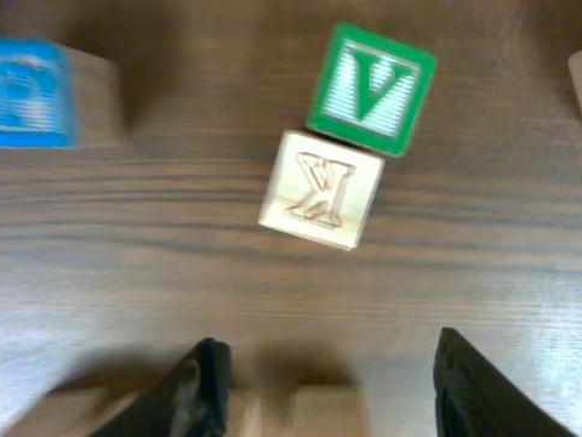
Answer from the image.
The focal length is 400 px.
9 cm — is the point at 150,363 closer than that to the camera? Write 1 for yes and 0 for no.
0
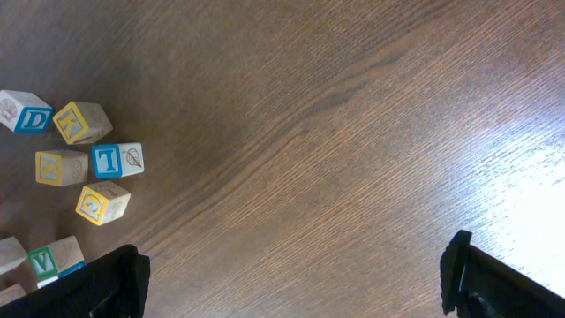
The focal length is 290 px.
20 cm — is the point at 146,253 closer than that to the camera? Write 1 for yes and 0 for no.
0
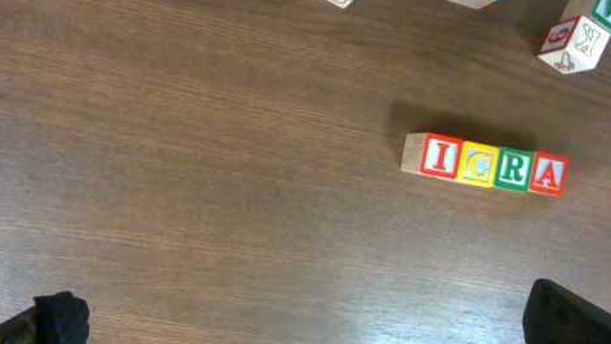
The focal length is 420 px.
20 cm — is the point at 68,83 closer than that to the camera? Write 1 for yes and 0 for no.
0
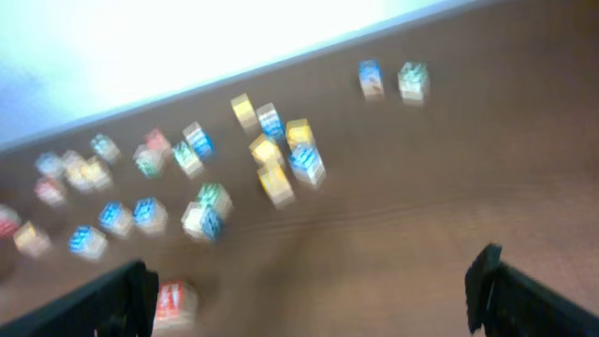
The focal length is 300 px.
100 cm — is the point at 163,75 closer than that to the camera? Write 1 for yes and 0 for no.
1
